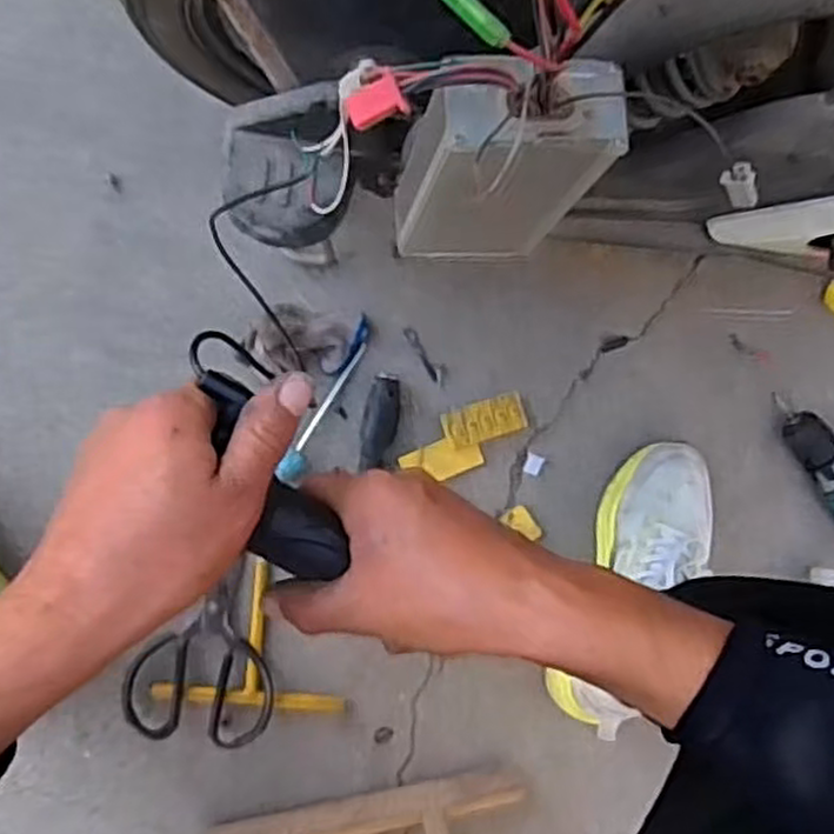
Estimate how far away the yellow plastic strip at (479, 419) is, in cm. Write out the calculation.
Edge pixels: (442, 435), (526, 410)
True size ~ 8.5 cm
Apparent size = sqrt((526 - 442)**2 + (435 - 410)**2) = 88 px
Focal length ~ 850 px
Depth = focal length * true size / apparent size = 850 * 8.5 / 88 = 82.1 cm
